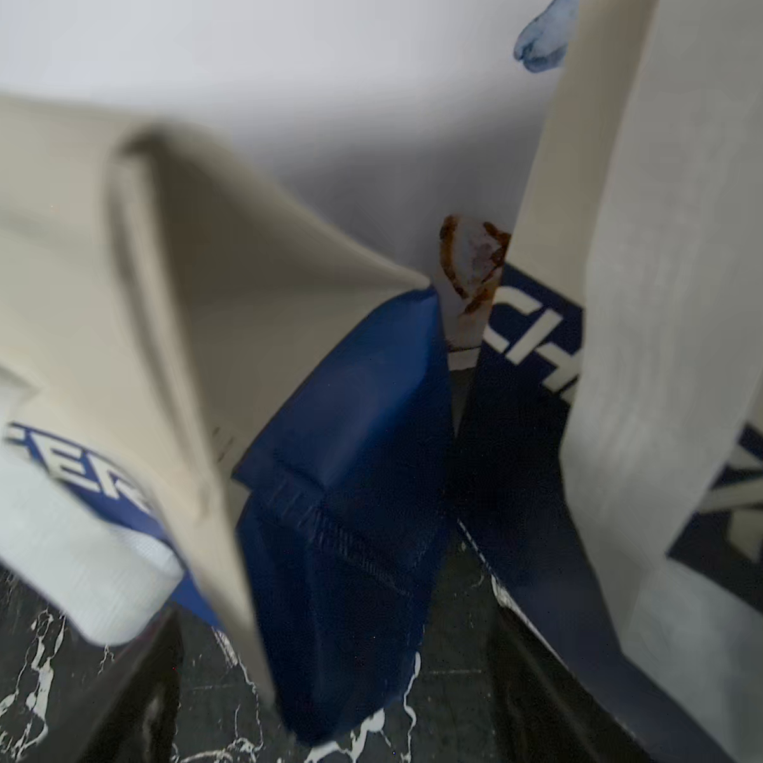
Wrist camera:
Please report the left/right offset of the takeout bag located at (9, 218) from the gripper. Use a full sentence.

The lateral move that lines the hand up with the takeout bag located at (9, 218) is 0.040 m left.

